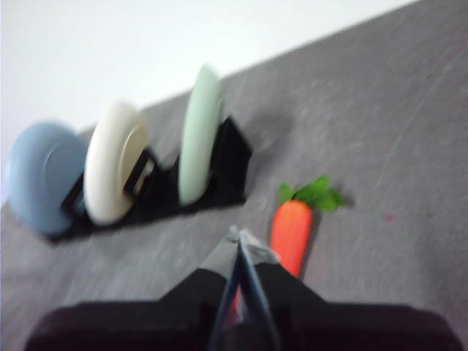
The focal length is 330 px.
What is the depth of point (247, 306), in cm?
10.5
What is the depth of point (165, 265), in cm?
44.7
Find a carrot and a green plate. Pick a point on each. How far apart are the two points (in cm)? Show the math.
Carrot: pixel (292, 227), depth ≈ 35.4 cm
Green plate: pixel (199, 136), depth ≈ 37.4 cm
Difference in the image plane ≈ 14.4 cm
Depth difference = 37.4 − 35.4 = 2.0 cm
Total distance = √(difference in the image plane² + depth difference²) = √(14.4² + 2.0²) = 14.5 cm
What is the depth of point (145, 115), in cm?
87.5
